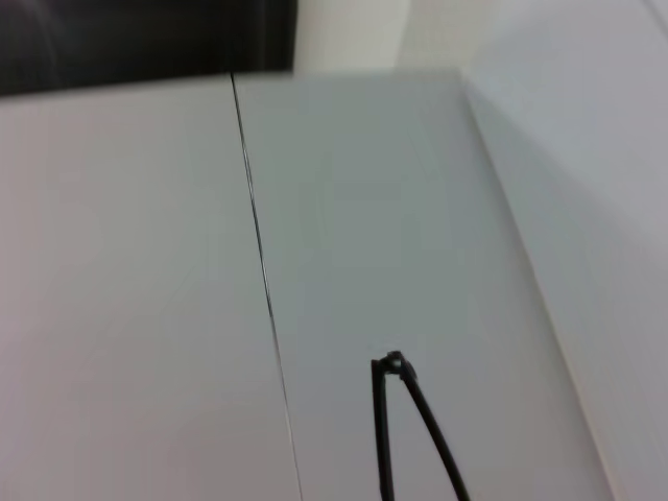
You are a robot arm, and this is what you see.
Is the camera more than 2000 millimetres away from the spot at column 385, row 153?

Nope.

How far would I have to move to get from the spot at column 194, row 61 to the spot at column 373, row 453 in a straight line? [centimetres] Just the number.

133

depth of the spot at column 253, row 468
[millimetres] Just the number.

774

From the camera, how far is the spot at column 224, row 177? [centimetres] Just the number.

95

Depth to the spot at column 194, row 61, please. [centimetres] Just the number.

178

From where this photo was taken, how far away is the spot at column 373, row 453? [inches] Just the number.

32

